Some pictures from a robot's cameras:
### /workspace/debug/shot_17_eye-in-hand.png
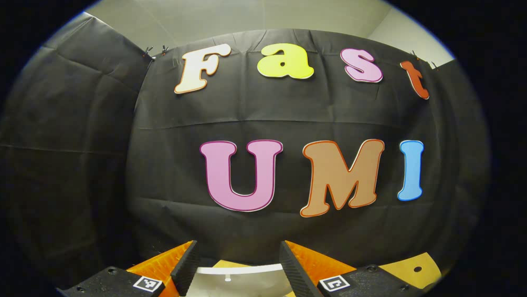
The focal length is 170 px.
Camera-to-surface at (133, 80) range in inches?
23.2 in, roughly.
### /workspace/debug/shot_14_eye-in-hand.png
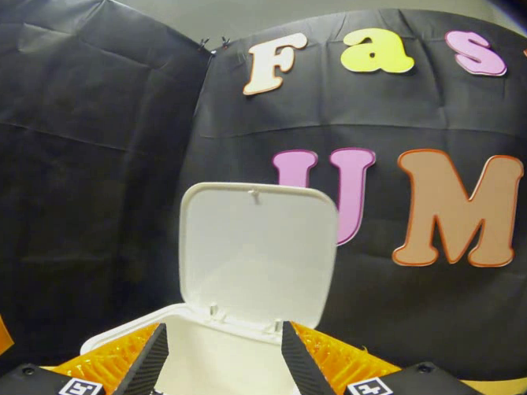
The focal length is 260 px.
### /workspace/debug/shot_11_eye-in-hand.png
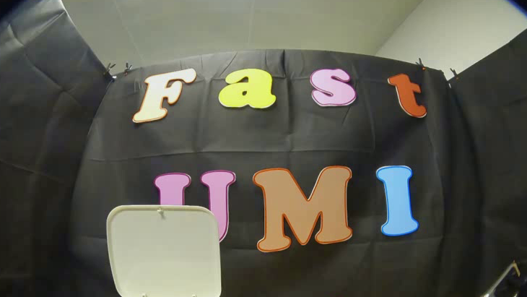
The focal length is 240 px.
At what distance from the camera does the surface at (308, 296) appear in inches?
Around 24.2 in.
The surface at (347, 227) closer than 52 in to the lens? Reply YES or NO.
YES.
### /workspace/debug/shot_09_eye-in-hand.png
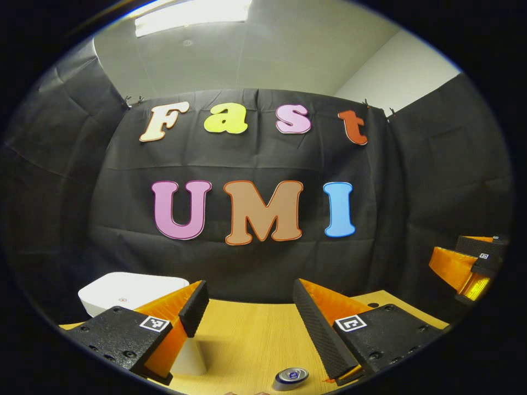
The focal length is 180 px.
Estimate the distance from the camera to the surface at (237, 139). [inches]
Its depth is about 31.8 in.
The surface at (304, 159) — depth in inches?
Roughly 30.7 in from the viewpoint.
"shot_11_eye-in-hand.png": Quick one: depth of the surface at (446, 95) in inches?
The surface at (446, 95) sits about 31.5 in away.
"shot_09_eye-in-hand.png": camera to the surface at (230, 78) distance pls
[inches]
About 63.4 in.
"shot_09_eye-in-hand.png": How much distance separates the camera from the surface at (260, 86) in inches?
Roughly 69.4 in from the viewpoint.
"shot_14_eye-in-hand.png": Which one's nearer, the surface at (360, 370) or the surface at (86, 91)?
The surface at (360, 370) is closest.
